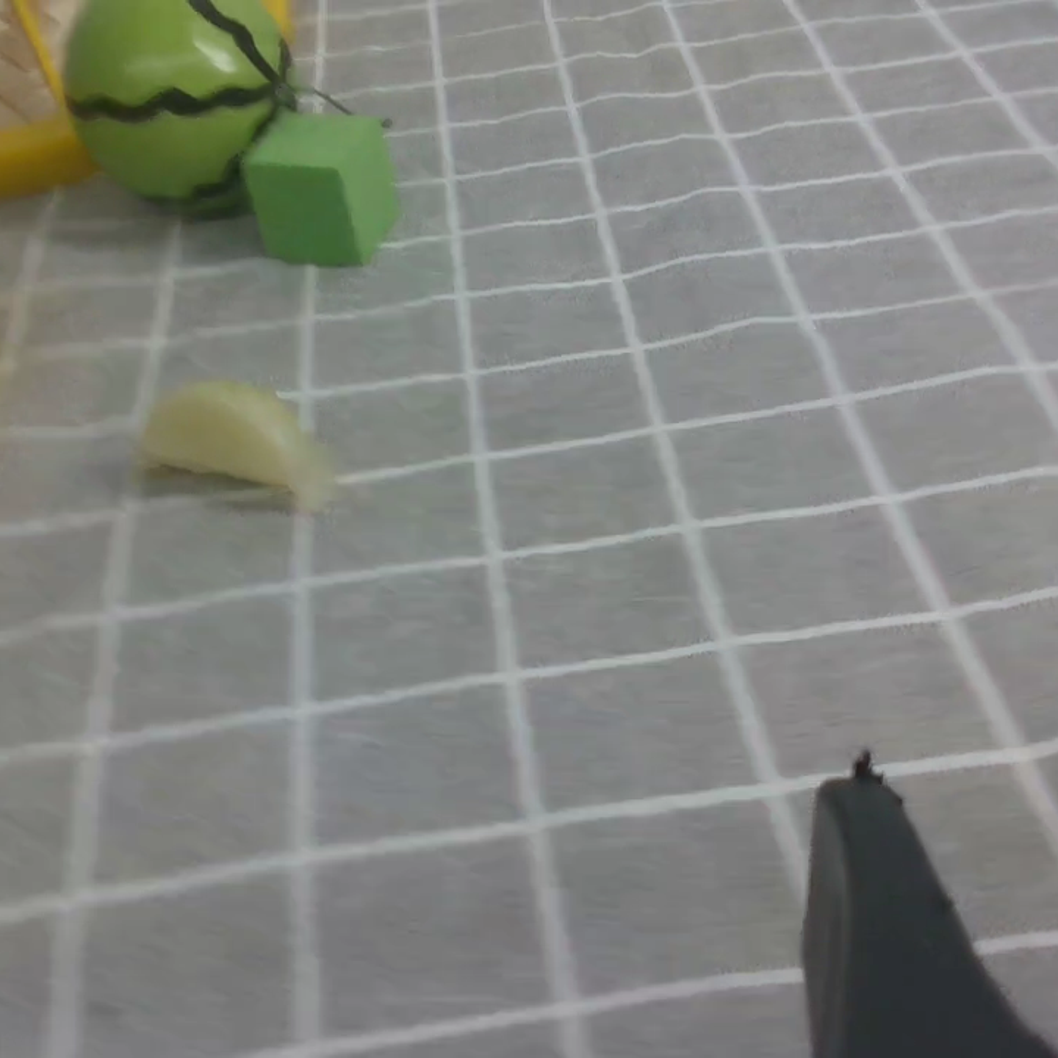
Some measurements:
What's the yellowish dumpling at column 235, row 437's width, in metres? 0.024 metres
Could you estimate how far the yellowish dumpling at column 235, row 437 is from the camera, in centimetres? 34.7 centimetres
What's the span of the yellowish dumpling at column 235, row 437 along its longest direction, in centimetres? 5.1 centimetres
